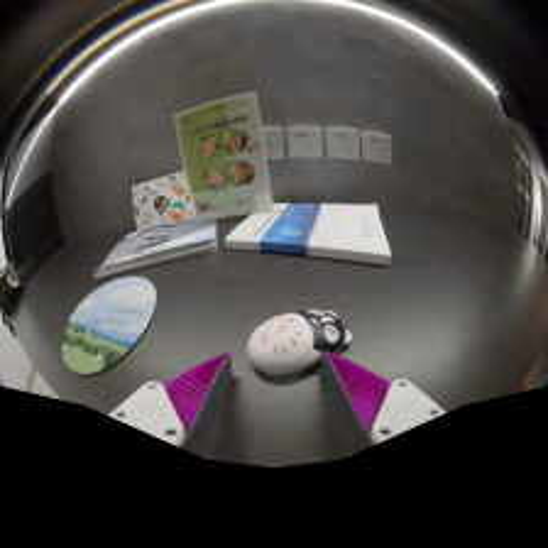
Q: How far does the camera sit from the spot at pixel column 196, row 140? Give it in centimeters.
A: 42.3 cm.
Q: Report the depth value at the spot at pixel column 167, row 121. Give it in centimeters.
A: 44.3 cm.
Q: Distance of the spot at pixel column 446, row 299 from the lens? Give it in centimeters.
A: 23.7 cm.
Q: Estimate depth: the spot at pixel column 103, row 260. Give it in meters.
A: 0.440 m.
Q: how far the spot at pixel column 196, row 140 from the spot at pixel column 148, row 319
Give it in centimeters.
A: 42.3 cm.
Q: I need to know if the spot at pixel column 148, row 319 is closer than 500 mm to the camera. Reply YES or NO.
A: YES.
